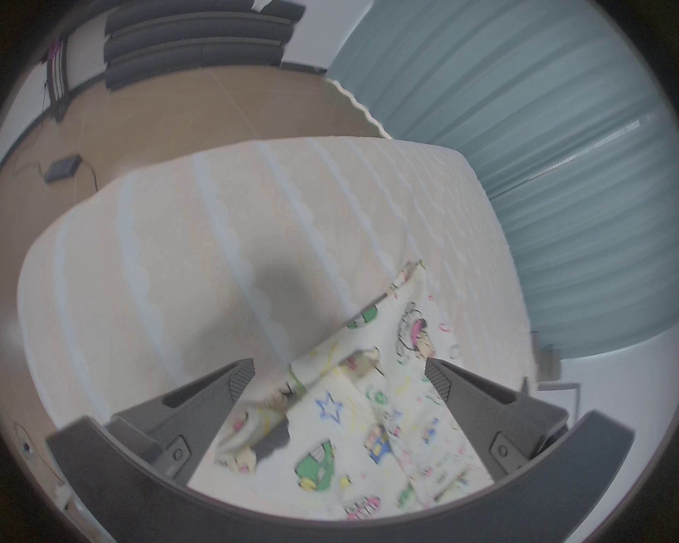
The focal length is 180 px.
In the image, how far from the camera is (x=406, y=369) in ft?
0.653

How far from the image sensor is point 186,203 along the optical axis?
12.3 centimetres

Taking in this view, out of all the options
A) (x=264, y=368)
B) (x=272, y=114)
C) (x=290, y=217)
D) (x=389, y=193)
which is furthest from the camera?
(x=272, y=114)

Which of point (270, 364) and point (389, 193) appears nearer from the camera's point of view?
point (270, 364)

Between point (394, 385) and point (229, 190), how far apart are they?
0.822 ft

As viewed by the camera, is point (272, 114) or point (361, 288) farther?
point (272, 114)

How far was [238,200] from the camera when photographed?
148 mm

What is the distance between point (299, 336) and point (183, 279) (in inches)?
4.01

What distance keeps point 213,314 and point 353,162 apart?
0.261 metres

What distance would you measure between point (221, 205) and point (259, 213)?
0.035 m

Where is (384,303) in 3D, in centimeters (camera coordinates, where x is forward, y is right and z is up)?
(19.6, 5.0, -3.5)

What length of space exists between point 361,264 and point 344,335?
0.263 feet

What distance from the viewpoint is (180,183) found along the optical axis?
0.402 feet

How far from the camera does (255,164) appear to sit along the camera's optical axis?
0.166 metres

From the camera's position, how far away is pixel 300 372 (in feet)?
0.445

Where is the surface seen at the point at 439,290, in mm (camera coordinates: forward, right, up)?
(271, 161, -31)

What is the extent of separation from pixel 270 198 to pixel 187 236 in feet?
0.275

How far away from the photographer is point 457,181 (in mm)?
526

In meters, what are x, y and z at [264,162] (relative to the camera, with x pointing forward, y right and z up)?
(0.173, -0.081, 0.119)

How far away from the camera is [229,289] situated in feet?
0.419

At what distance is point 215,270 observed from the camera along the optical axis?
0.125 metres

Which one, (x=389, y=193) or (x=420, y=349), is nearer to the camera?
(x=420, y=349)

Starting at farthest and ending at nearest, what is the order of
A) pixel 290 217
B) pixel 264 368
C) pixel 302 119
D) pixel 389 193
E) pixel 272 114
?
pixel 302 119, pixel 272 114, pixel 389 193, pixel 290 217, pixel 264 368
